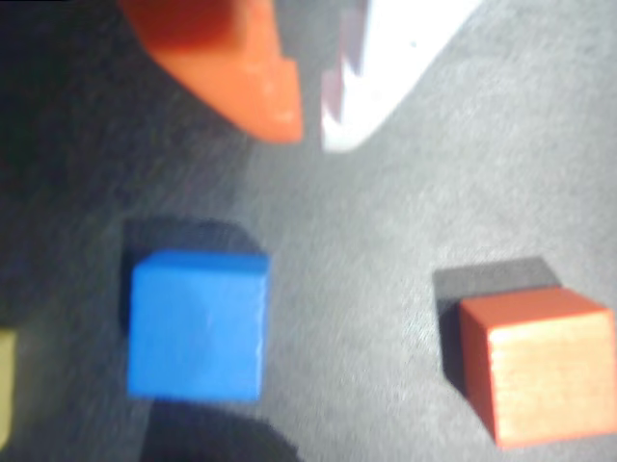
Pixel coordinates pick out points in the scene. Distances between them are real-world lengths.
Operator: How much is the distance from the spot at pixel (509, 57) to the spot at pixel (338, 178)? Use a full sentence.
Robot: The 3D distance between the spot at pixel (509, 57) and the spot at pixel (338, 178) comes to 0.042 m.
Operator: What depth would a depth sensor at the camera report for the spot at pixel (303, 285)? Use a full sentence.
Robot: The distance between the lens and the spot at pixel (303, 285) is 0.128 m.
Operator: For this image, is the spot at pixel (105, 409) less than 0.3 m away from the camera?
Robot: Yes
Operator: Next, the distance between the spot at pixel (105, 409) and the spot at pixel (320, 200). Use a full sentence.
Robot: The vector from the spot at pixel (105, 409) to the spot at pixel (320, 200) has a length of 0.065 m.
Operator: How far does the spot at pixel (338, 178) lie from the point of view of this shot? Use a full sentence.
Robot: Relative to the camera, the spot at pixel (338, 178) sits at a depth of 0.126 m.
Operator: What's the z-distance of the spot at pixel (320, 200) from the camera? Use a full sentence.
Robot: The spot at pixel (320, 200) sits 0.126 m from the camera.
Operator: Are the camera and the spot at pixel (86, 261) more than 0.061 m apart?
Robot: Yes
Operator: The spot at pixel (111, 213) — depth? Use a full sentence.
Robot: The distance from the camera to the spot at pixel (111, 213) is 0.127 m.
